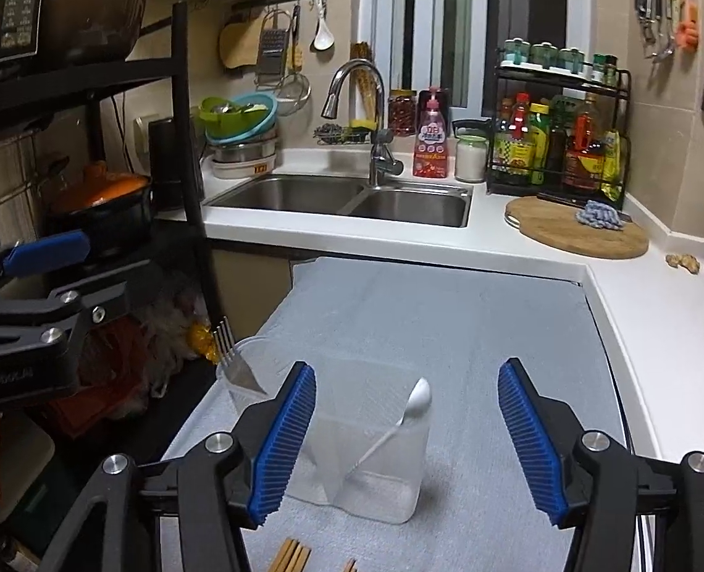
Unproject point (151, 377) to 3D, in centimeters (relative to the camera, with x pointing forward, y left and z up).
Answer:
(81.1, 49.2, -22.0)

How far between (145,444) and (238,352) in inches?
26.08

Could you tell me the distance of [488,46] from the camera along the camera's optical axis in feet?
3.224

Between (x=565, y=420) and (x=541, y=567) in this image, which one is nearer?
(x=565, y=420)

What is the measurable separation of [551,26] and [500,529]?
4.260 ft

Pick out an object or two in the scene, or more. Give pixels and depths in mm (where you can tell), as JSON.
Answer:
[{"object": "white spoon", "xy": [408, 409], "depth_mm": 208}, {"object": "fork", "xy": [233, 357], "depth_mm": 263}, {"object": "clear holder", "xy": [372, 453]}]

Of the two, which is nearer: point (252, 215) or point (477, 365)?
point (477, 365)

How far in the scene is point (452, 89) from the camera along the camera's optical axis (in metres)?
1.100

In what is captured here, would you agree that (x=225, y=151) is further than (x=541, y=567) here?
Yes

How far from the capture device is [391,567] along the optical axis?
0.817 feet

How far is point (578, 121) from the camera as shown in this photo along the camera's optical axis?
0.808 metres

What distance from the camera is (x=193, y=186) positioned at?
751 mm

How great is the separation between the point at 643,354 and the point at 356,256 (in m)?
0.534

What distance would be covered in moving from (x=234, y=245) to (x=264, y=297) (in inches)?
5.41

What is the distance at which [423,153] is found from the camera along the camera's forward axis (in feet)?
3.538

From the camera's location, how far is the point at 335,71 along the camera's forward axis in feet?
3.604

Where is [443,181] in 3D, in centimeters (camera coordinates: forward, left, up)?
(107.4, -26.8, 31.0)

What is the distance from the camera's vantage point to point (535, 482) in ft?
0.253
